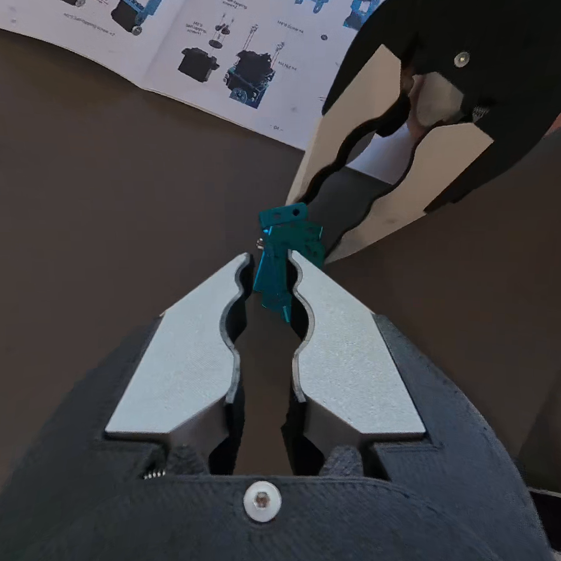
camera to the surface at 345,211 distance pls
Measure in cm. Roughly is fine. I'd estimate 22 cm.
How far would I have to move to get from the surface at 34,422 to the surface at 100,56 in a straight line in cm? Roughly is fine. Best guess: 25 cm.
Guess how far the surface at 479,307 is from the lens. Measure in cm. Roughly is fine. Approximately 22 cm.
